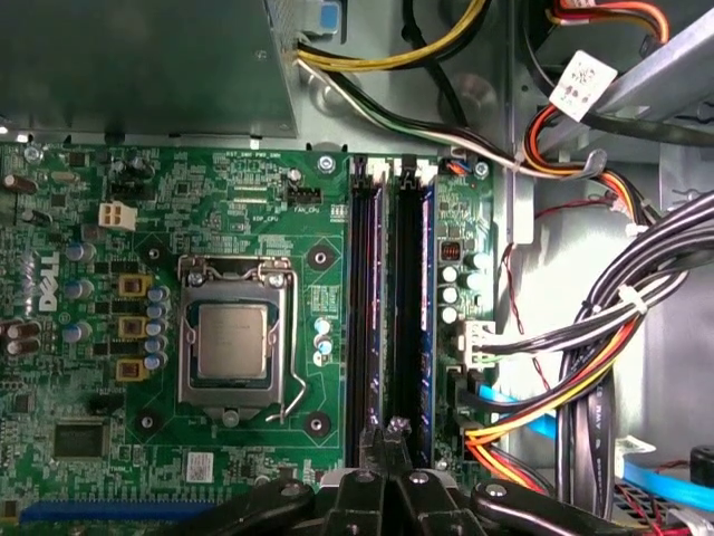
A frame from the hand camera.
Who's closer to the camera, the square processor socket seen at (235, 340) or the point at (346, 493)?
The point at (346, 493).
The square processor socket seen at (235, 340) from the board seen at (247, 201), distance in m?
0.063 meters.
Which is the far one, the ram seen at (375, 293) or the point at (517, 504)?
The ram seen at (375, 293).
Calculate the distance from the point at (346, 255) to the ram seen at (375, 293). Give it in m.
0.022 meters.
Is the camera closer to the point at (86, 223) than to the point at (702, 175)?
Nope.
What is the depth value of the board seen at (247, 201) in m?
0.202 meters.
How far does the camera sit from the point at (455, 67) in m?
0.220 meters.
How far away from the viewer does the point at (346, 255) sit in m?
0.202 meters.
